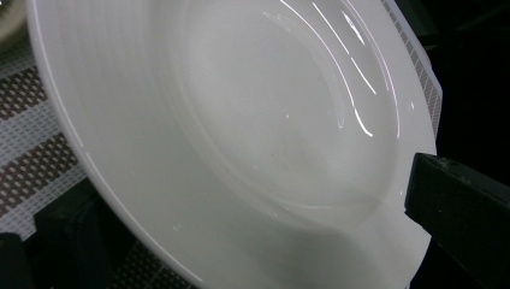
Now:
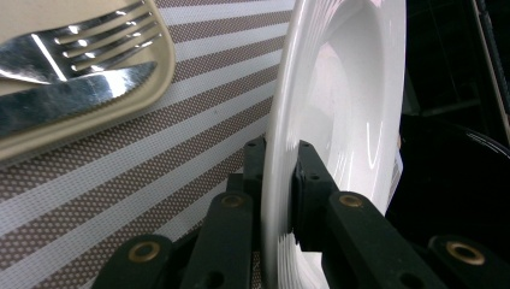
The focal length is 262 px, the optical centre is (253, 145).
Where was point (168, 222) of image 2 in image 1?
hidden
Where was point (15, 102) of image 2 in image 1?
out of view
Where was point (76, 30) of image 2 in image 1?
out of view
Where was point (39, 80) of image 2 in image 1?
out of view
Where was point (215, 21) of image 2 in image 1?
out of view
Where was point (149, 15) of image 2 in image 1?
out of view
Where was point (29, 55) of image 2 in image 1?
out of view
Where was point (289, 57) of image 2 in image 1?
moved
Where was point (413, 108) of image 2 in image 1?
[431, 34]
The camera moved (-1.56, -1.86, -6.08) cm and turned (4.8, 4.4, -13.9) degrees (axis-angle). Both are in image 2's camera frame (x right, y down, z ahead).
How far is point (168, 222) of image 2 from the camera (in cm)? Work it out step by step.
In image 1: hidden, so can't triangulate
Estimated depth ~ 14.0 cm
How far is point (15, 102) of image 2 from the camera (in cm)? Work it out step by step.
In image 1: out of view, so can't triangulate
Estimated depth ~ 10.2 cm
